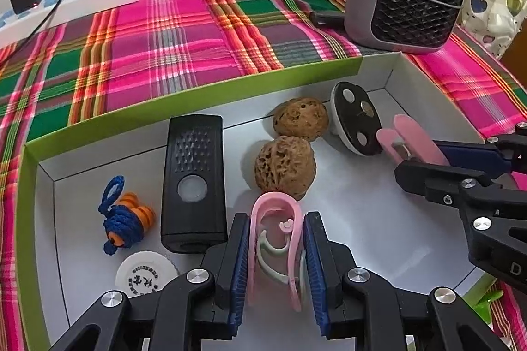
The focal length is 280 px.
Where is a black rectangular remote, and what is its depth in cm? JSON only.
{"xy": [192, 209], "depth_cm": 10.9}
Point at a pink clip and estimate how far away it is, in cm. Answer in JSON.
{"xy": [272, 202], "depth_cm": 12.0}
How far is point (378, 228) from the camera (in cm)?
13.7
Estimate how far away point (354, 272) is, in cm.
7.7
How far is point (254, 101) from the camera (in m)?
0.156
